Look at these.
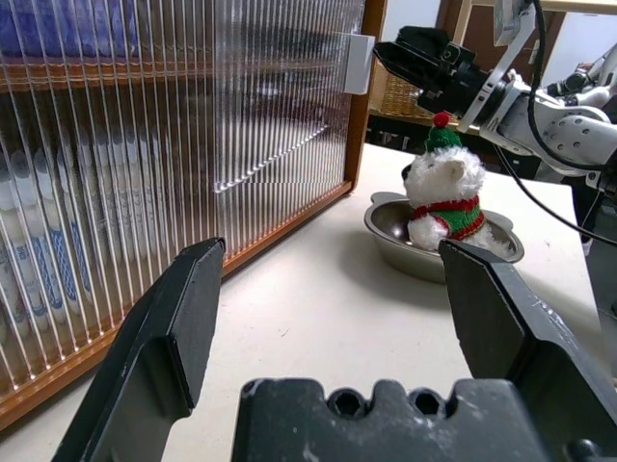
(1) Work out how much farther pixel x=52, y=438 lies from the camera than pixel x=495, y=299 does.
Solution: 10.4 cm
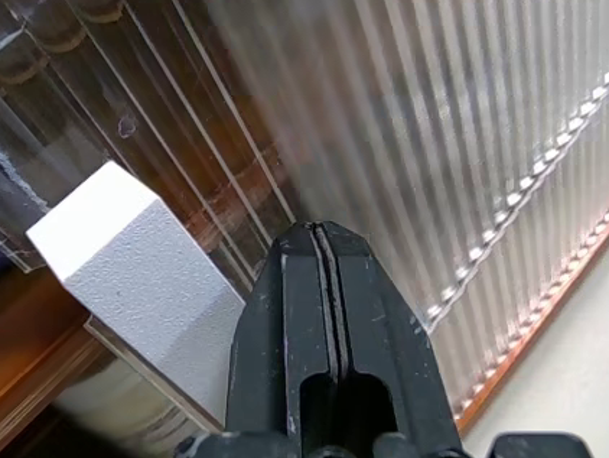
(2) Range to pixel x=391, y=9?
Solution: 12.2 cm
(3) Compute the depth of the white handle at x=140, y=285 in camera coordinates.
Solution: 8.5 cm
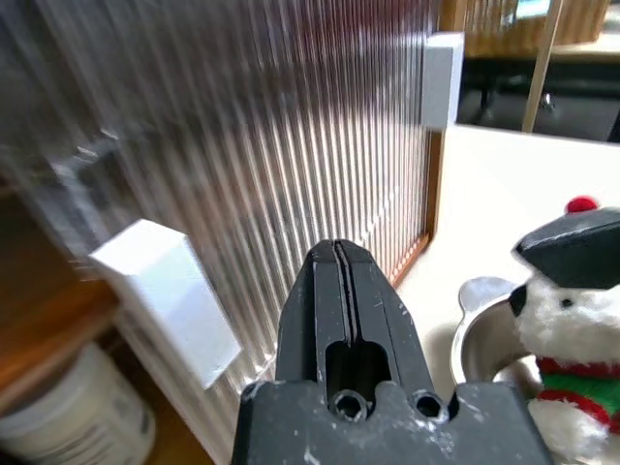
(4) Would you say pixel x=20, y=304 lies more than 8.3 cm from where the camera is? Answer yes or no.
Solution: yes
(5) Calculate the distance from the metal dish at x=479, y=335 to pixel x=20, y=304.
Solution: 23.6 cm
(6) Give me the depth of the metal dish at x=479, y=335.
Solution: 24.1 cm
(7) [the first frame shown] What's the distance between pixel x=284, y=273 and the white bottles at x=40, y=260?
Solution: 18.0 cm
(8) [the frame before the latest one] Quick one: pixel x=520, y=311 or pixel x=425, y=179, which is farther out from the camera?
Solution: pixel x=520, y=311
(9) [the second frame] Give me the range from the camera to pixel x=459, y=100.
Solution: 14.7 cm
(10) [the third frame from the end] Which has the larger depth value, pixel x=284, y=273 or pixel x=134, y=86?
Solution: pixel x=284, y=273
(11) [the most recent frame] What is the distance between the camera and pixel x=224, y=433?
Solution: 17.0 cm
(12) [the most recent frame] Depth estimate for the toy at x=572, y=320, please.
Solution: 18.2 cm
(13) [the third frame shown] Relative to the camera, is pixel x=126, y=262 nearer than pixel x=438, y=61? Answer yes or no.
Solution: yes
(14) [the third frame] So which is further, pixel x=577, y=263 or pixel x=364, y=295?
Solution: pixel x=577, y=263
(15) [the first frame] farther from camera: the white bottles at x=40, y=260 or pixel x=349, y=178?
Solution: pixel x=349, y=178
